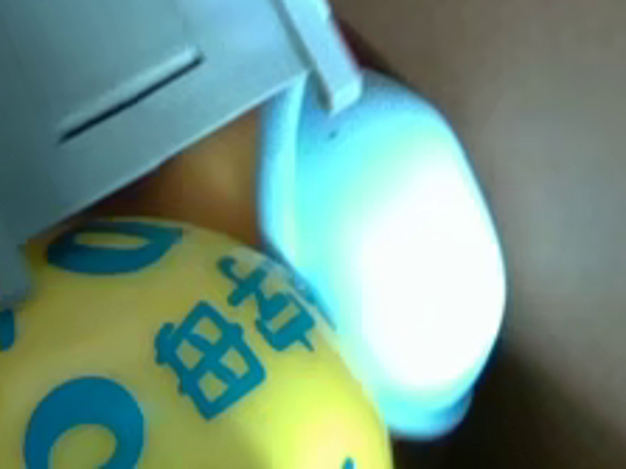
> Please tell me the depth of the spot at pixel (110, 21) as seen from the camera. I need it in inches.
The depth at the spot at pixel (110, 21) is 3.5 inches.
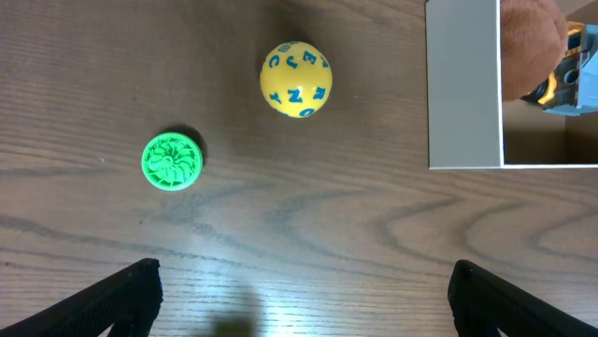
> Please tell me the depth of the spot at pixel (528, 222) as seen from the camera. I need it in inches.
The depth at the spot at pixel (528, 222) is 14.1 inches.
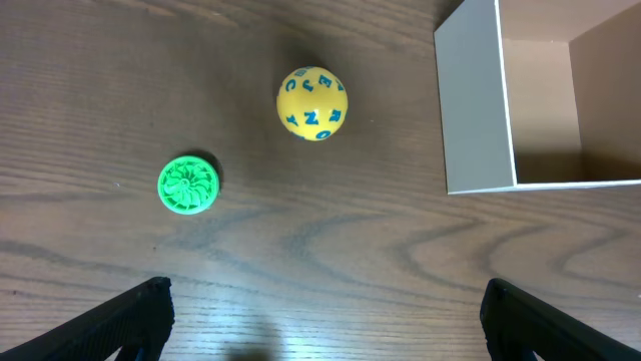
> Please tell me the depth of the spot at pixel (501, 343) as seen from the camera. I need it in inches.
The depth at the spot at pixel (501, 343) is 3.2 inches.
